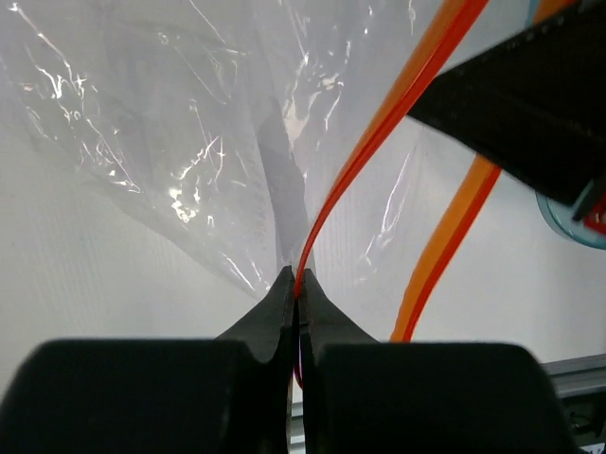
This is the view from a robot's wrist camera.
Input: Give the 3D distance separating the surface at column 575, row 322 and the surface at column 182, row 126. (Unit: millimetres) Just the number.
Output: 438
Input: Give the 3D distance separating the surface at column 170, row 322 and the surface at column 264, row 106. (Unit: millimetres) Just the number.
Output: 205
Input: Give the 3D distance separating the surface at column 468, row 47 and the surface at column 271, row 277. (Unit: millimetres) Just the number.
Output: 248
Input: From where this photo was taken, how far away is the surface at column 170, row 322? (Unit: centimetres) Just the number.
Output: 33.1
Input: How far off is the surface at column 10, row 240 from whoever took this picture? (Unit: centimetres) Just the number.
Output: 29.3
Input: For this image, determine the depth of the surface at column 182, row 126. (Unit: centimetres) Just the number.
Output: 28.1
